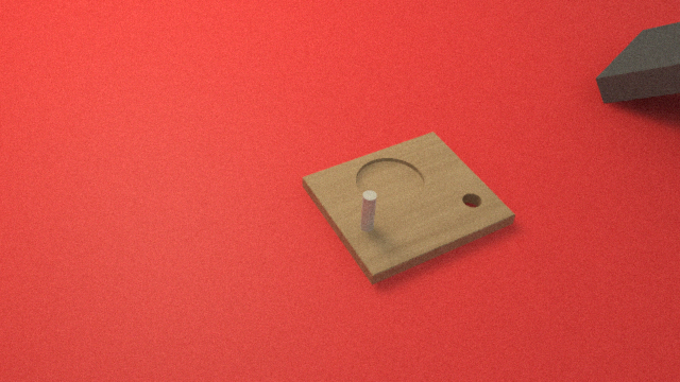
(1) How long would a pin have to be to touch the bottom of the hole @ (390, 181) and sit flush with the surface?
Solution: 0.3 cm
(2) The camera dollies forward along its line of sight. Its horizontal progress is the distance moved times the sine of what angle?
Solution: 45°
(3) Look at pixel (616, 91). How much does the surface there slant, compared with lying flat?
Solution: 90°
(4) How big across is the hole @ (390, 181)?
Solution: 4.6 cm
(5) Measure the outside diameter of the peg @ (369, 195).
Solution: 0.8 cm
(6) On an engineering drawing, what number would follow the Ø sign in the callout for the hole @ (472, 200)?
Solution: 1.3 cm
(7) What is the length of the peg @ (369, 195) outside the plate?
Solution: 2.8 cm
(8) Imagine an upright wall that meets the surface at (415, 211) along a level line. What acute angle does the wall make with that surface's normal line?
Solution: 0°
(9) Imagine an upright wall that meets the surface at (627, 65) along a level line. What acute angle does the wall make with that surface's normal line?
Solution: 36°
